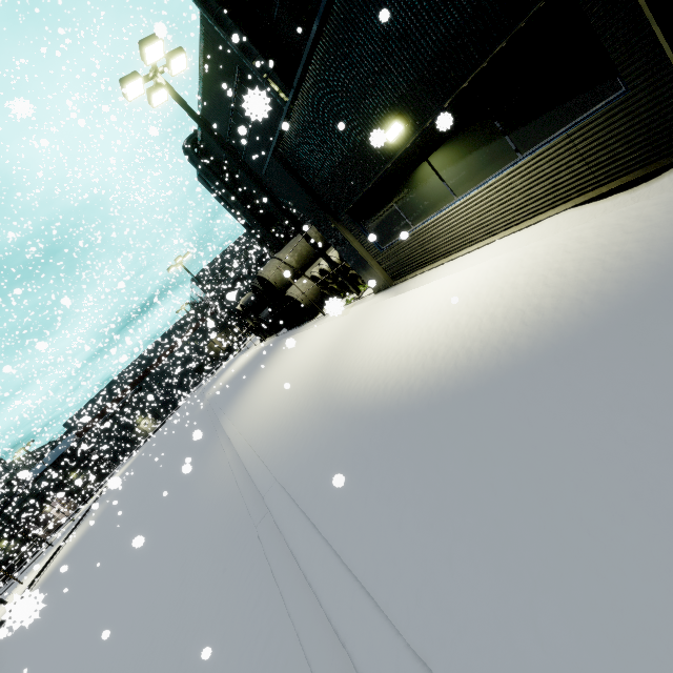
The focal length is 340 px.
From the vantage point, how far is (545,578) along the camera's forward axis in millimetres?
1899

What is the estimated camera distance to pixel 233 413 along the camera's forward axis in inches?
518

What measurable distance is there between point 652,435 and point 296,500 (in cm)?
393

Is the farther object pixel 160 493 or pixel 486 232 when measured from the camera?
pixel 160 493

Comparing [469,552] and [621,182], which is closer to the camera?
[469,552]

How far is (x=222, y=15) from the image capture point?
1548 centimetres

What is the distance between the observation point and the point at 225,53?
18.8 metres

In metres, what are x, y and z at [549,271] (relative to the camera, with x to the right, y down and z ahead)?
(2.66, -0.81, 4.20)

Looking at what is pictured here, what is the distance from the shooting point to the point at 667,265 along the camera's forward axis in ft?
9.59

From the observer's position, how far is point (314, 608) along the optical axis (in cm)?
322

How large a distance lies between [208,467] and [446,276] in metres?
9.26

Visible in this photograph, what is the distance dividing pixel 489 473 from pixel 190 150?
32443 mm

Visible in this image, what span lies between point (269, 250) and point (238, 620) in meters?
32.8

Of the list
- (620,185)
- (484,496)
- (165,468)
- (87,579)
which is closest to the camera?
(484,496)

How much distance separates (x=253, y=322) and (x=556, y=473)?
2707 centimetres

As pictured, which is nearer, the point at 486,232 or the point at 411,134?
the point at 411,134

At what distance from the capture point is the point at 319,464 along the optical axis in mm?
4906

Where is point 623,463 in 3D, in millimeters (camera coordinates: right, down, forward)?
(1751, 774, 2057)

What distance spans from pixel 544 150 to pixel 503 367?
13.0ft

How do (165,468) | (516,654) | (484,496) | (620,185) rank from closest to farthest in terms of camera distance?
(516,654) → (484,496) → (620,185) → (165,468)

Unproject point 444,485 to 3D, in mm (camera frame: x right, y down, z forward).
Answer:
(937, 1294, 2926)

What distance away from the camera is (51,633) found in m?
9.96

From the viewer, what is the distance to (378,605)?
8.33 feet
